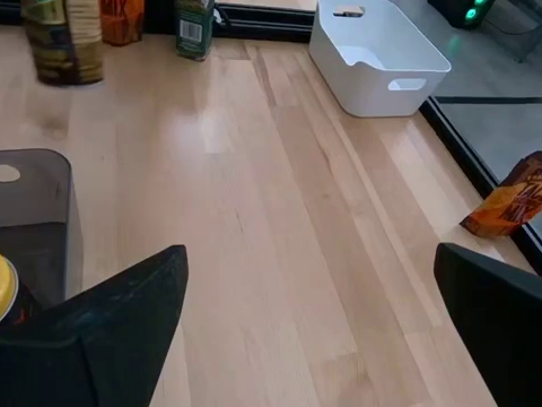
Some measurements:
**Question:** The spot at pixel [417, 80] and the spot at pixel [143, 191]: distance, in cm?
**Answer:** About 37.0 centimeters apart.

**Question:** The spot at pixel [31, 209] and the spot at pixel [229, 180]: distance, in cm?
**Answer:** About 18.3 centimeters apart.

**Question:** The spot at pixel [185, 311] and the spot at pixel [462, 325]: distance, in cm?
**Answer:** About 24.5 centimeters apart.

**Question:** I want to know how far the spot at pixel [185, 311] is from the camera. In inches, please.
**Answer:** Looks like 11.8 inches.

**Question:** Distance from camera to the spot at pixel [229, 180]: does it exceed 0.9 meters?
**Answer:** no

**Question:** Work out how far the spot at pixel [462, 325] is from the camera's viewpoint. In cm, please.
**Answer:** About 9.3 centimeters from the camera.

